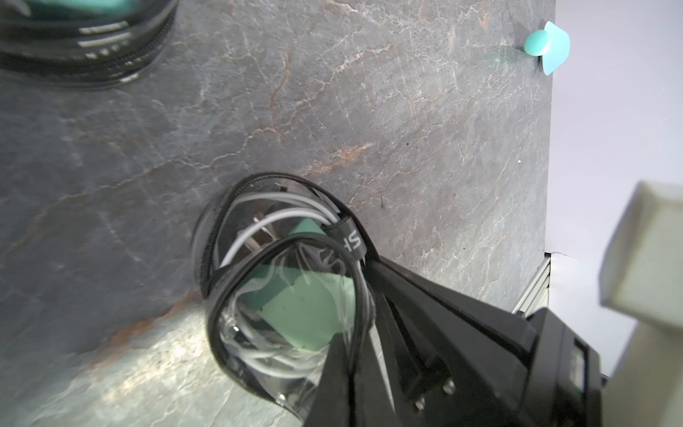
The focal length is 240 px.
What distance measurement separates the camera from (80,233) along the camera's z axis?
0.286ft

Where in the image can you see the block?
[306,314]

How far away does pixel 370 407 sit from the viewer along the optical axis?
0.185ft

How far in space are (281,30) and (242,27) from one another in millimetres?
21

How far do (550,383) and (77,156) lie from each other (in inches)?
6.90

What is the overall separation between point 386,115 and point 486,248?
0.240m

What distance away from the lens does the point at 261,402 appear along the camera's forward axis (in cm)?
13.7

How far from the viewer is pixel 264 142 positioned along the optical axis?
0.126m

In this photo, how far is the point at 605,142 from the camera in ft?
1.448

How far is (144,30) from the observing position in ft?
0.232

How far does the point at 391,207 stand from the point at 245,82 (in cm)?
12.9

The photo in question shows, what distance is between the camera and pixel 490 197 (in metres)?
0.315

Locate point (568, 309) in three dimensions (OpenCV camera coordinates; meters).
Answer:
(0.533, 0.220, 0.570)

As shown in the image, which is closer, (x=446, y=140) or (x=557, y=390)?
(x=557, y=390)

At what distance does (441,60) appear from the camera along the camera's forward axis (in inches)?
8.61

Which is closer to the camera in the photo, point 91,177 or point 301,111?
point 91,177

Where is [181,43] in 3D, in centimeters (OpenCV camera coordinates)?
(-6.8, -6.6, 10.1)

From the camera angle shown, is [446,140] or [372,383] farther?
[446,140]
